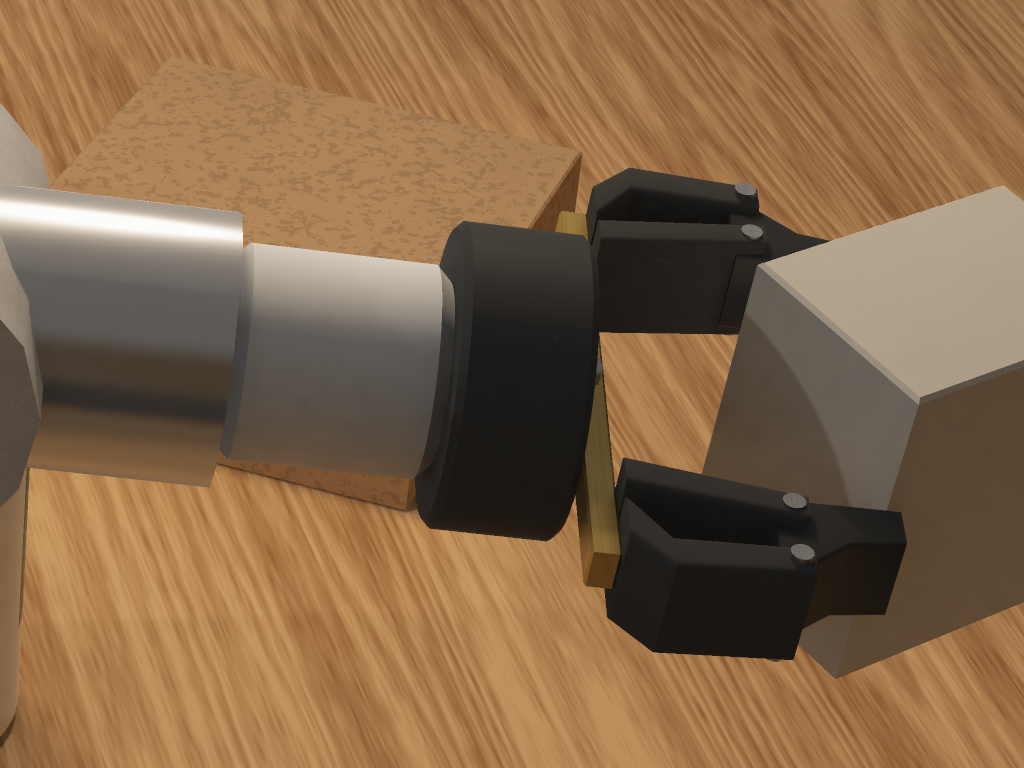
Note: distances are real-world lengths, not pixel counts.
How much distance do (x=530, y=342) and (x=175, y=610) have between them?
14.56 inches

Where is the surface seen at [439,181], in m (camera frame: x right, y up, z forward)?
(-0.023, 0.063, 1.269)

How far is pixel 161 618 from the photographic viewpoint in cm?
111.5

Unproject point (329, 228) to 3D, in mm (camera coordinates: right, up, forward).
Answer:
(-56, 47, 1235)

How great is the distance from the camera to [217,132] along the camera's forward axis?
1.282 metres

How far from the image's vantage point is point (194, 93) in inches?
51.35

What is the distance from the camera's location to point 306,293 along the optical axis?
77.5cm

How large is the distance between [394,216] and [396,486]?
110mm

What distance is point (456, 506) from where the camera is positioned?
0.780 metres

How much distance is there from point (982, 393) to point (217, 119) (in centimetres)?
55.9

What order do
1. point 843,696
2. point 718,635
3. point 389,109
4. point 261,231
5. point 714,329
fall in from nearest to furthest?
point 718,635, point 714,329, point 843,696, point 261,231, point 389,109

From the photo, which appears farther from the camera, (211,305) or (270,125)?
(270,125)

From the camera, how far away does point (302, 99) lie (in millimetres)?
1309

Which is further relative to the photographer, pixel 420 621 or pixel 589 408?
pixel 420 621

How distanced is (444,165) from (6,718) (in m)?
0.295

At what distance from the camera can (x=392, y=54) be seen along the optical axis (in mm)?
1436

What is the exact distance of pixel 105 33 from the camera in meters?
1.427
